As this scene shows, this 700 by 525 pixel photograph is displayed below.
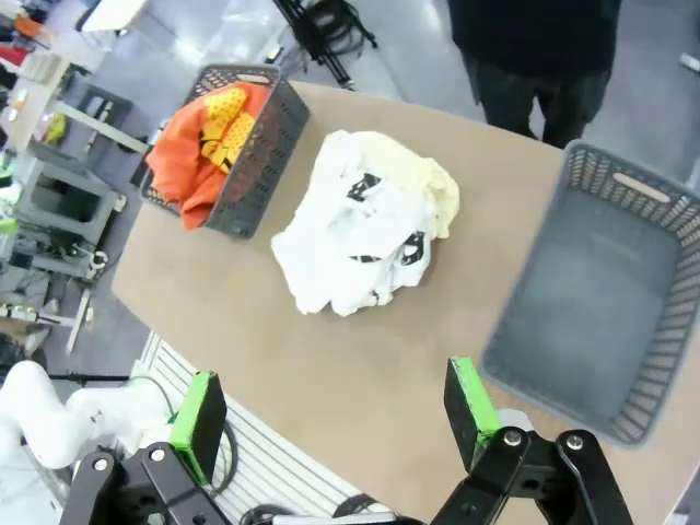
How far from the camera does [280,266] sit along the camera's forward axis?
671mm

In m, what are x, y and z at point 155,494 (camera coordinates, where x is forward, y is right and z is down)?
(0.083, -0.051, 0.058)

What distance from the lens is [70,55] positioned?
3.350 meters

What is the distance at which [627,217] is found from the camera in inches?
18.25

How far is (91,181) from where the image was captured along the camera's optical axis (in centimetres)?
197.9

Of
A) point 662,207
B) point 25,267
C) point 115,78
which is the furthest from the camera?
point 115,78

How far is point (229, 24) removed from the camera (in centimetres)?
202.8

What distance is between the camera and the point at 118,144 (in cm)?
240.4

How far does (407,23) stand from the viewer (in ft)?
5.614

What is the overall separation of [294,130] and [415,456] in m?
0.581

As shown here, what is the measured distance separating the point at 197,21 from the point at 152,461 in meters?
3.180

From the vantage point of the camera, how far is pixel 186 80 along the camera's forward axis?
227.4 centimetres

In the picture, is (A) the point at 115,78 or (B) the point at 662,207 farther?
(A) the point at 115,78

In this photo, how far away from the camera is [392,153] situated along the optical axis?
560mm

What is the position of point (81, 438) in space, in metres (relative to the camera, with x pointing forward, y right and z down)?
(0.628, -0.549, 0.338)

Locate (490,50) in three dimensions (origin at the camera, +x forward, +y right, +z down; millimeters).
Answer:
(626, 259, -409)

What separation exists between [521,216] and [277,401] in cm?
47.9

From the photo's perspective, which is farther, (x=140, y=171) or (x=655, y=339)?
(x=140, y=171)

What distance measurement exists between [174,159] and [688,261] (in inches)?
30.38

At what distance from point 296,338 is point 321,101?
0.438 m

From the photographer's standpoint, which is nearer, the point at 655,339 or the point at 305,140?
the point at 655,339

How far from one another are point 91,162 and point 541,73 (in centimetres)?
312.0

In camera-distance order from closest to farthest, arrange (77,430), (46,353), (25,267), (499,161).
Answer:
(499,161), (77,430), (25,267), (46,353)
